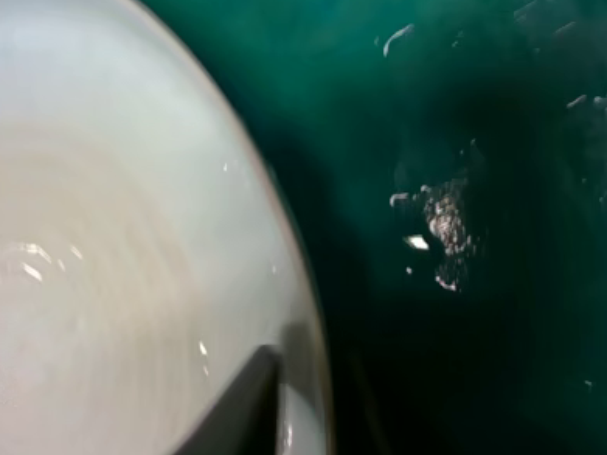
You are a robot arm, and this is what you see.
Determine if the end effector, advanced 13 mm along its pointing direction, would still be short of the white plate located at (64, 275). yep
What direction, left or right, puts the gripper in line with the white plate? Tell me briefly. I'm going with left.
